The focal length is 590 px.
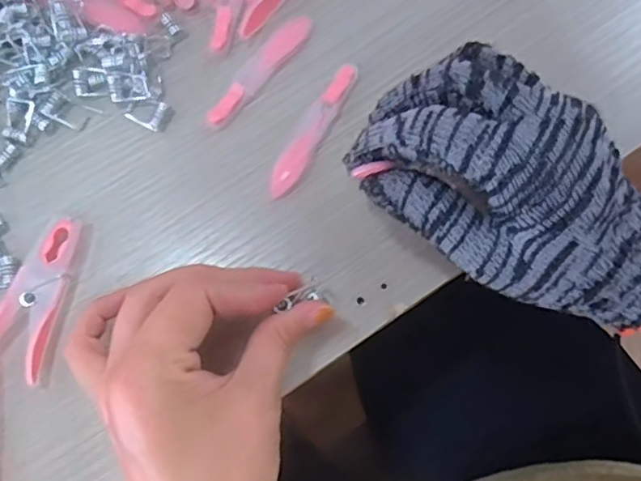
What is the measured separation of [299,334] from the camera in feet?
0.814

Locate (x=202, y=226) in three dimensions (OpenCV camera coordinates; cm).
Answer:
(-5.9, -0.7, 29.6)

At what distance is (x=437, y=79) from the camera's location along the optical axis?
22.9 centimetres

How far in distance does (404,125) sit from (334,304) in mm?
99

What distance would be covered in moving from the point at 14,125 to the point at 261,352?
0.600 ft

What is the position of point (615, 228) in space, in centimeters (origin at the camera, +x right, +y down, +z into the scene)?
(11.3, -0.4, 22.5)

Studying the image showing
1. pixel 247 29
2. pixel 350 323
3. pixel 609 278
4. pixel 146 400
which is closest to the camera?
pixel 146 400

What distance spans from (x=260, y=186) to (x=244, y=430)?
0.125 m

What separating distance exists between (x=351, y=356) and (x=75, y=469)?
278mm

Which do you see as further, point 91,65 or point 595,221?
point 91,65

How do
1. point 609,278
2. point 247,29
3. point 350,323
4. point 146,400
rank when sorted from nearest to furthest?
point 146,400 < point 609,278 < point 350,323 < point 247,29

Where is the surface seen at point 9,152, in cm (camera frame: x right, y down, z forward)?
(-15.9, -4.5, 30.0)

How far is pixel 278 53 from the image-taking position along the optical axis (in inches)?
12.32

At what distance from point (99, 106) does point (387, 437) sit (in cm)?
35.1

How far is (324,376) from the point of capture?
518 mm

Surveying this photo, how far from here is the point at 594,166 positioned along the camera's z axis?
0.218 metres

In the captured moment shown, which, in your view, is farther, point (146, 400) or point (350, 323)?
point (350, 323)

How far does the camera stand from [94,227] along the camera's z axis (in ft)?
0.978

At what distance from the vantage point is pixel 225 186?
0.985 feet

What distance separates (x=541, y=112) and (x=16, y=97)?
10.02 inches

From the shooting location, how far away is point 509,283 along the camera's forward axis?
0.768 ft

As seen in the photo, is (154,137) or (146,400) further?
(154,137)

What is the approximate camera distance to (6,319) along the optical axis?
0.282 metres
